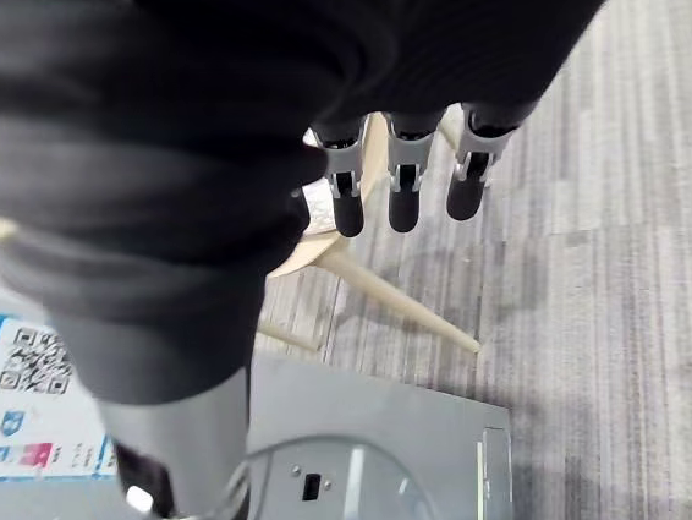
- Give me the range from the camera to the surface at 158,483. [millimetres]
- about 67 millimetres
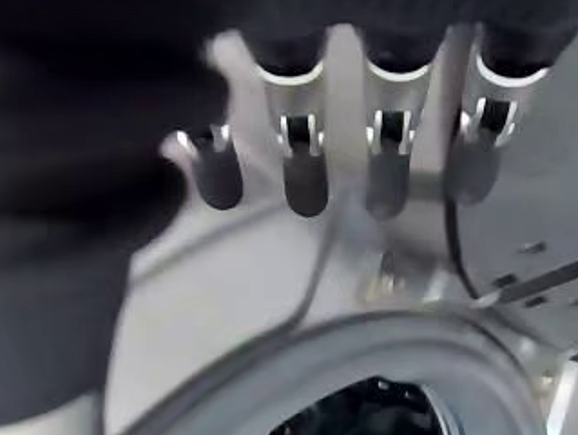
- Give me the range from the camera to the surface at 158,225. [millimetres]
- about 71 millimetres
